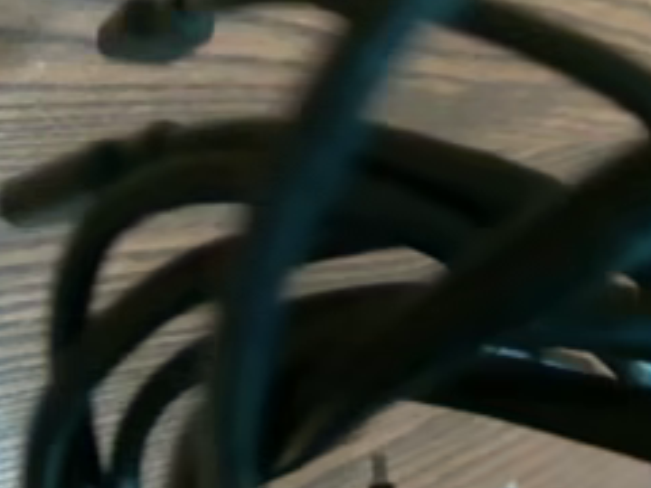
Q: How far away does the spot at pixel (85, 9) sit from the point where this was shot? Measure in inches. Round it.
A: 7 inches.
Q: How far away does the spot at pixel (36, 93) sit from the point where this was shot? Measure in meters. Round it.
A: 0.18 meters.
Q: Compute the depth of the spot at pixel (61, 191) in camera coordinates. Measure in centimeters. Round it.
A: 18 centimeters.
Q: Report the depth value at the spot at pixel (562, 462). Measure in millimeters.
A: 354 millimeters.
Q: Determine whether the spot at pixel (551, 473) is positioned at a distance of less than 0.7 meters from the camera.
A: Yes.
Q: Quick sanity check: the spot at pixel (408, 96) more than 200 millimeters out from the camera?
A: Yes.
